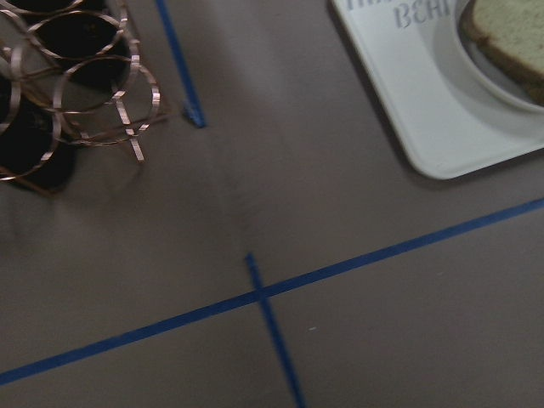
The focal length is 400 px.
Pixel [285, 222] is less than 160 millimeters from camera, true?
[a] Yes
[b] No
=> b
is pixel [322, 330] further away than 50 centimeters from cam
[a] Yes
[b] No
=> b
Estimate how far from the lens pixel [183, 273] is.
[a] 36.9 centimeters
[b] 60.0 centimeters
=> a
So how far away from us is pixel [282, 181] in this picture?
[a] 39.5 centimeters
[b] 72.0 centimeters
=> a
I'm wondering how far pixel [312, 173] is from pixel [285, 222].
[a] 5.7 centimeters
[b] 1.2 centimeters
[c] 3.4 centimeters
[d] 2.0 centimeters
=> a
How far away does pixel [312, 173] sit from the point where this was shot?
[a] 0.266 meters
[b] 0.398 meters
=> b
